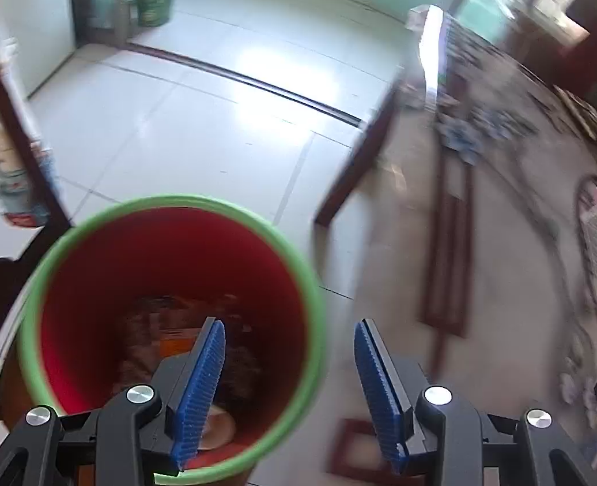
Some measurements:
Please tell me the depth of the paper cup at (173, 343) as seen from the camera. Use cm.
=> Approximately 35.6 centimetres
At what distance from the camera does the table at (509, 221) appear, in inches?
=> Approximately 11.7 inches
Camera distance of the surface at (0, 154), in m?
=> Approximately 0.336 metres
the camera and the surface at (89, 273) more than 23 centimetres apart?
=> Yes
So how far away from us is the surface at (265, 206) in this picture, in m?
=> Approximately 1.125 metres
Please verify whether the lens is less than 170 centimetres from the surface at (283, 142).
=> Yes
